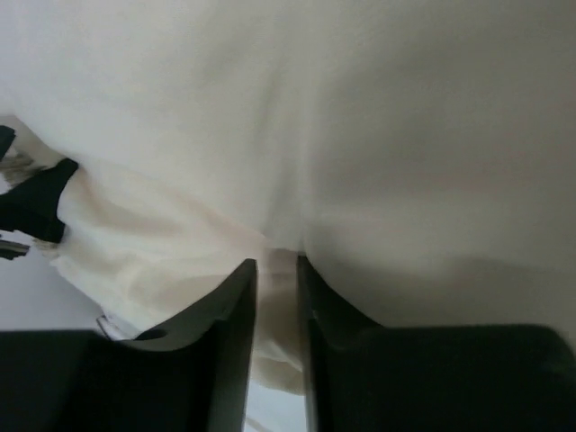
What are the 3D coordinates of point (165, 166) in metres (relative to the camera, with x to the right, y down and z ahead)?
(-0.065, -0.027, 0.186)

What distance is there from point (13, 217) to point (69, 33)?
0.715 feet

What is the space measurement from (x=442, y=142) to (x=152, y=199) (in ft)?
0.565

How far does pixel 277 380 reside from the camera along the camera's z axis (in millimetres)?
173

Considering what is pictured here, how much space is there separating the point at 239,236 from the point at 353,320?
0.096m

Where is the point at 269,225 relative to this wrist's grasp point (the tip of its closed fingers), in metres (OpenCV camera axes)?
(-0.003, -0.016, 0.002)

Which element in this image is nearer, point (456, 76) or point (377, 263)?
point (456, 76)

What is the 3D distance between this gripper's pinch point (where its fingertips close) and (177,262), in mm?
97

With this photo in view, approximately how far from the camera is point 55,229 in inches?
12.91

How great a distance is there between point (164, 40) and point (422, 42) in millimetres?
108

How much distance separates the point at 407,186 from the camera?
3.92 inches

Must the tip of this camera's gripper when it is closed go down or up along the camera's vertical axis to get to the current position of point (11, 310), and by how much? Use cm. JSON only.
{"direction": "down", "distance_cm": 13.9}

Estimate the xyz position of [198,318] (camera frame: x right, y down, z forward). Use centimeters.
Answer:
(-2.2, 2.4, 8.5)

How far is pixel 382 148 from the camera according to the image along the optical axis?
0.327 feet

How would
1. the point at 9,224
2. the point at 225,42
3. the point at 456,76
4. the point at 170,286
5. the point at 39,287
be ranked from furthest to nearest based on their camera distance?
the point at 39,287 → the point at 9,224 → the point at 170,286 → the point at 225,42 → the point at 456,76

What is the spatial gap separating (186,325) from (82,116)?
195mm

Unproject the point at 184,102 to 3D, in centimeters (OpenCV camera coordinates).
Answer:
(-4.6, -5.1, 15.4)

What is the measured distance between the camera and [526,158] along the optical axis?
0.249 feet

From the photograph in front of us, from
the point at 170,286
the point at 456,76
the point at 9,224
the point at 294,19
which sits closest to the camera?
the point at 456,76

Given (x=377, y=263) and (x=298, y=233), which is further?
(x=298, y=233)

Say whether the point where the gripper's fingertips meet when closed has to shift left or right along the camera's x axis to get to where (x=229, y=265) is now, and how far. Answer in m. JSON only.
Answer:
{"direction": "left", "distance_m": 0.026}

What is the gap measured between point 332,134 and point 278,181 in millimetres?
33

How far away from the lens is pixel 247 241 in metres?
0.166

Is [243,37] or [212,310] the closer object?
[212,310]

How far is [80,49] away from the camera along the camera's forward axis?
0.611 ft

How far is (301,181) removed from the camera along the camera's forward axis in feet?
0.410

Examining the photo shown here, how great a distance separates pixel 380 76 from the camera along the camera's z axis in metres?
0.092
